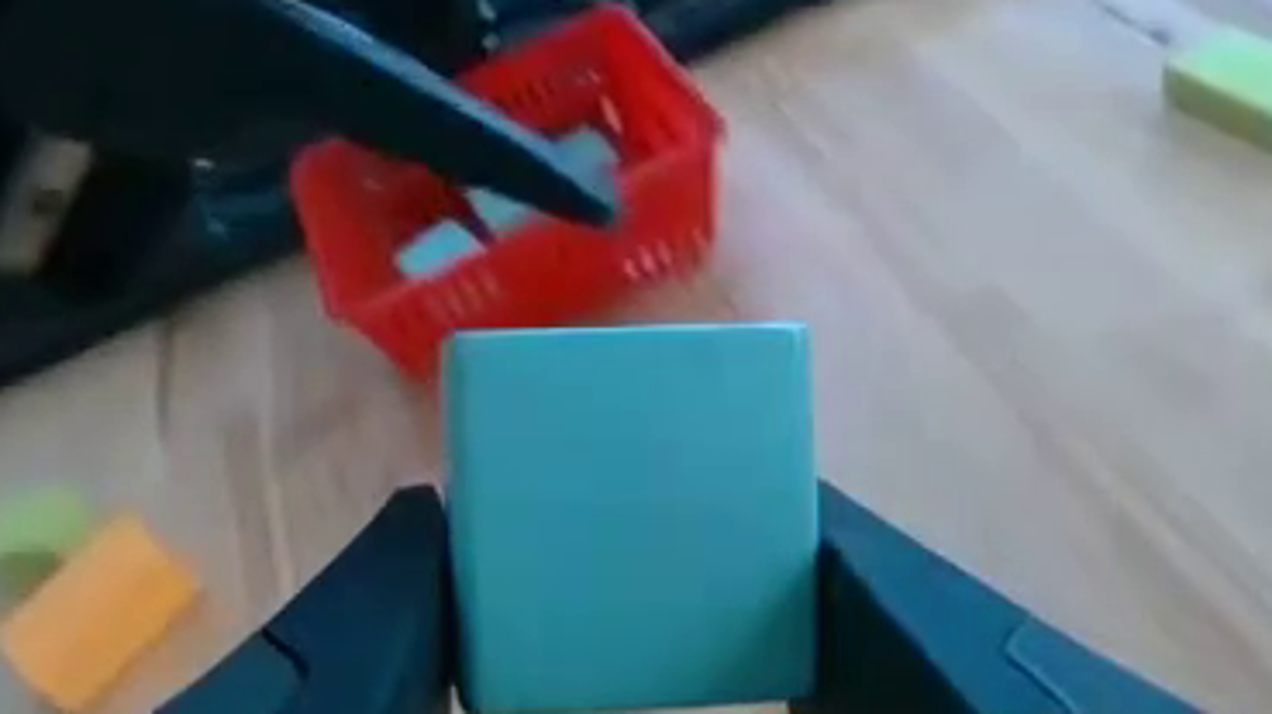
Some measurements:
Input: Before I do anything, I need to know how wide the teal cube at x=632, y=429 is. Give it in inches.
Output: 1.2
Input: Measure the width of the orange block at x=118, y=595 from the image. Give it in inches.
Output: 1.6
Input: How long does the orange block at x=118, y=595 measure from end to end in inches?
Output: 2.4
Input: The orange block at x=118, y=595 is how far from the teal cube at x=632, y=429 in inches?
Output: 13.3
